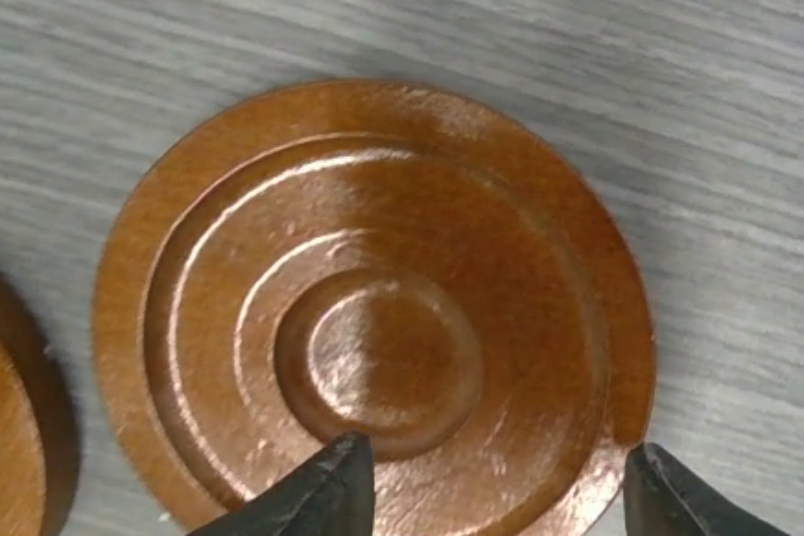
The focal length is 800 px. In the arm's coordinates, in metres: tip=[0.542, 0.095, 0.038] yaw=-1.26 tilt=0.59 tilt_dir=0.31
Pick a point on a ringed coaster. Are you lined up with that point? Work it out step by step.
Ringed coaster: pixel (373, 279)
Where the gripper would land: (497, 433)
Error right in the image ≈ -0.024 m
Error up in the image ≈ 0.031 m
Image right, in the arm's axes = (cos(yaw), sin(yaw)) = (cos(-1.26), sin(-1.26)) = (0.306, -0.952)
Image up, in the arm's axes = (-sin(yaw), cos(yaw)) = (0.952, 0.306)
Move = error right × image right + error up × image up = -0.024 × (0.306, -0.952) + 0.031 × (0.952, 0.306) = (0.022, 0.032) m
Target = tip + move = (0.542, 0.095) + (0.022, 0.032) = (0.564, 0.127) m
Distance to move = √(0.022² + 0.032²) = 0.039 m
Lined up (within 0.02 m)? 0.039 ≥ 0.02, so no
